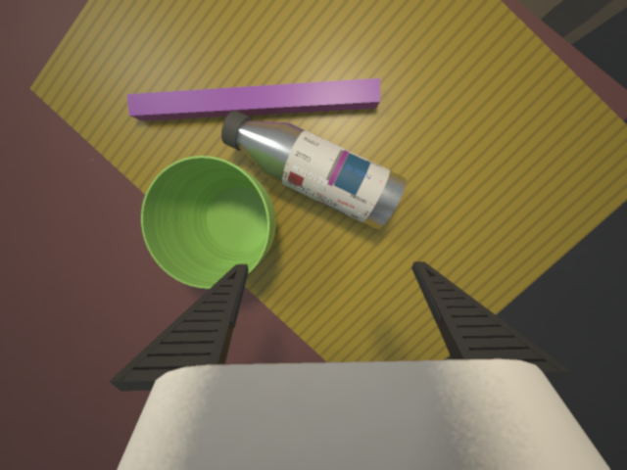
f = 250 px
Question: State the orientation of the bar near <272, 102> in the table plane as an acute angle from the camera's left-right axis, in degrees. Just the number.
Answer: 1

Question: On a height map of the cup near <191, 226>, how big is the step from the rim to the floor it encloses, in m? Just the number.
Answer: 0.07

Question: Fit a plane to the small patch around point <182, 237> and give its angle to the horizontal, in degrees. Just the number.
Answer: 77

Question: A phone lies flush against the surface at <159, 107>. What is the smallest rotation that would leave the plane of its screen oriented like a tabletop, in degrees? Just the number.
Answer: 0

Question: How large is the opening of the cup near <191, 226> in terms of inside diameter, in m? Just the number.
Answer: 0.09

